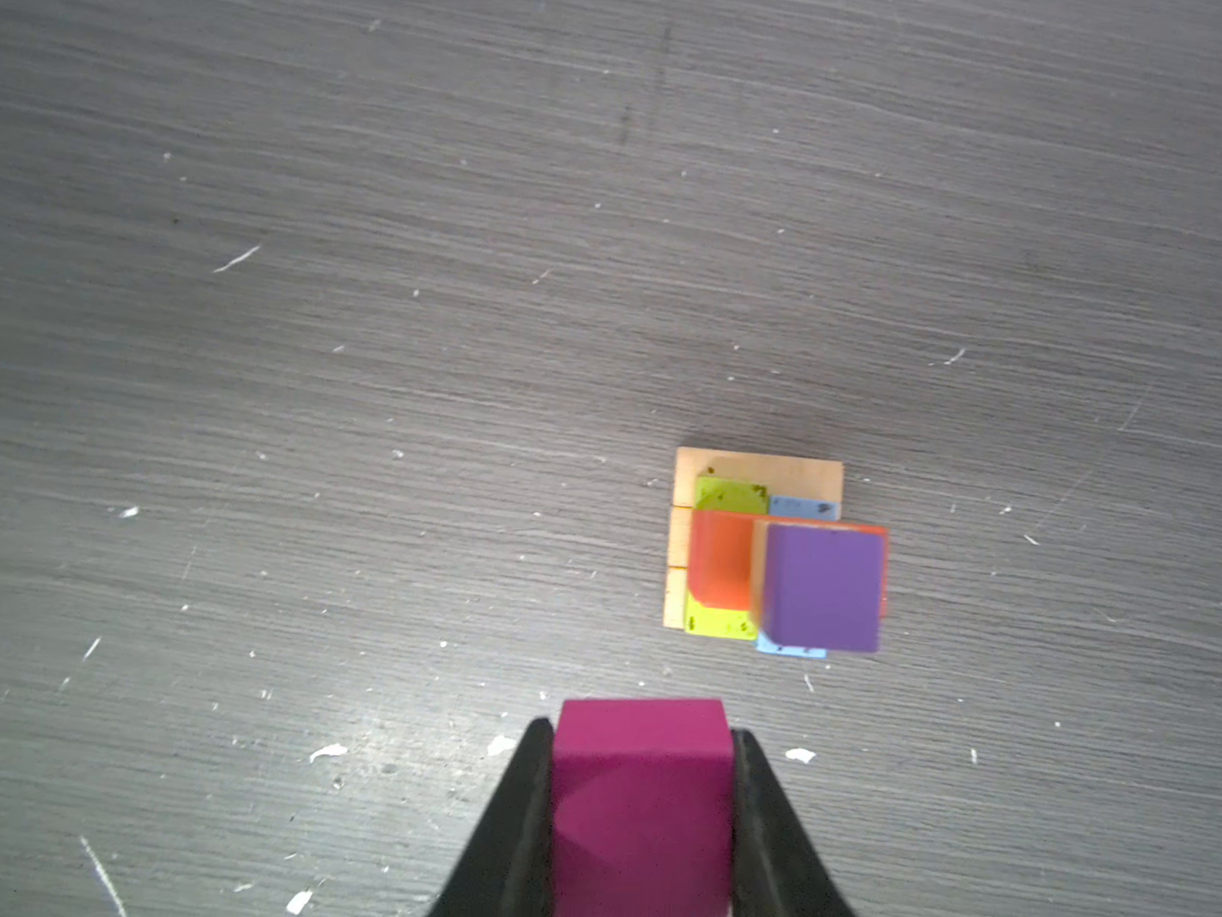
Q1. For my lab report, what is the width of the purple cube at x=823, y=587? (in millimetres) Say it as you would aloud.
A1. thirty-one millimetres

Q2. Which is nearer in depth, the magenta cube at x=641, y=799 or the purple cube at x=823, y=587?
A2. the magenta cube

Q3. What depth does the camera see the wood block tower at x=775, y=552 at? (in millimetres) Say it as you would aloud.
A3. one hundred forty-one millimetres

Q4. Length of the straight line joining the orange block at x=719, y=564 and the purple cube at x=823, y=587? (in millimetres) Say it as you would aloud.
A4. thirty-eight millimetres

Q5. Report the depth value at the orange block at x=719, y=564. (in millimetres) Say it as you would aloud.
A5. one hundred sixty-six millimetres

